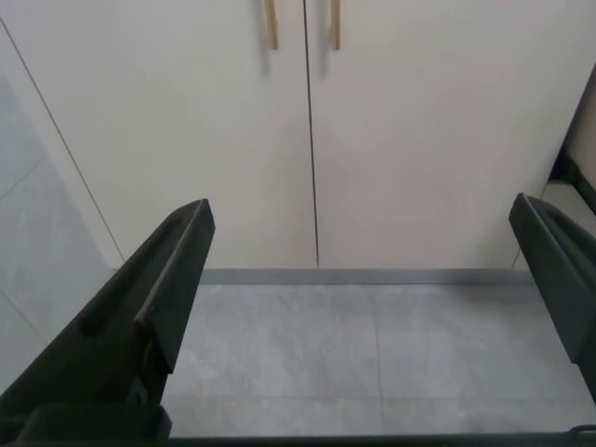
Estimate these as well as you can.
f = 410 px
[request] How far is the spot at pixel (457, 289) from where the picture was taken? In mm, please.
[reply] 932 millimetres
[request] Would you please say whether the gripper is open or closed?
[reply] The gripper is open, with its two jaws spread wide apart.
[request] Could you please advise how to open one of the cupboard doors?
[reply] Please grip its vertical handle securely and pull gently, keeping the door's path clear.
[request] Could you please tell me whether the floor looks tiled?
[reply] Yes, it looks tiled.
